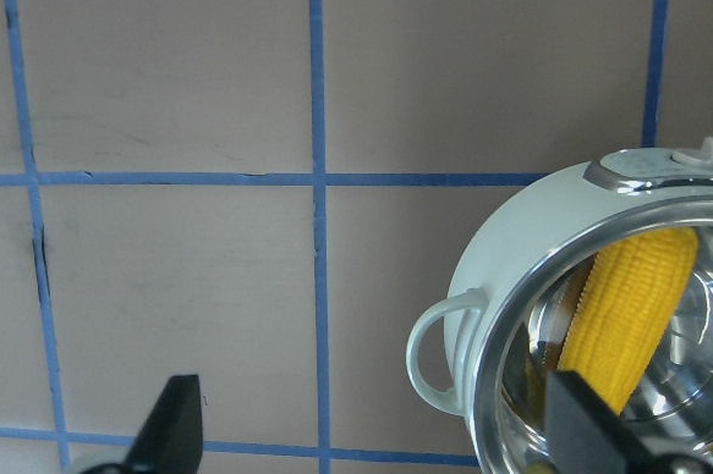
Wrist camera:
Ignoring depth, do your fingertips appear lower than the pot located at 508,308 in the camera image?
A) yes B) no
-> A
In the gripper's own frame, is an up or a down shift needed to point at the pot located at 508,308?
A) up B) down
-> B
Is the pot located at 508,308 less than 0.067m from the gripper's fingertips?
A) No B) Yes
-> A
